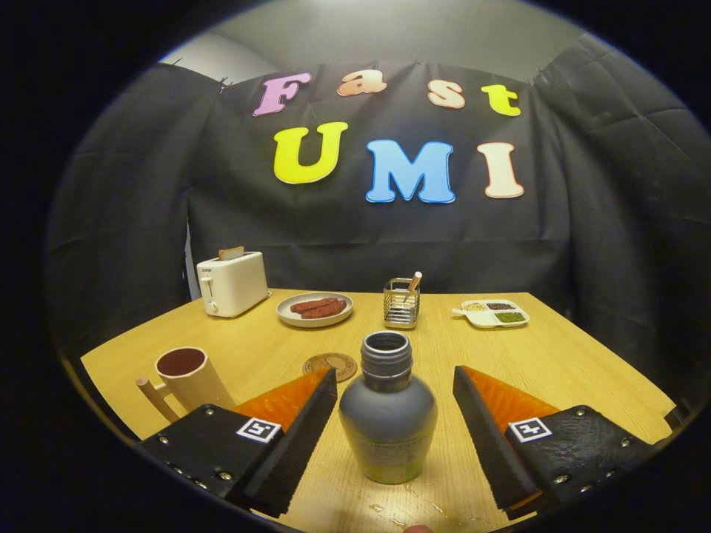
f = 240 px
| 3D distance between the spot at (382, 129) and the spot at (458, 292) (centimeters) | 73 |
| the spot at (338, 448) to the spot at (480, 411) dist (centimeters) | 19 |
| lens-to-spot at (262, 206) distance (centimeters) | 91 |
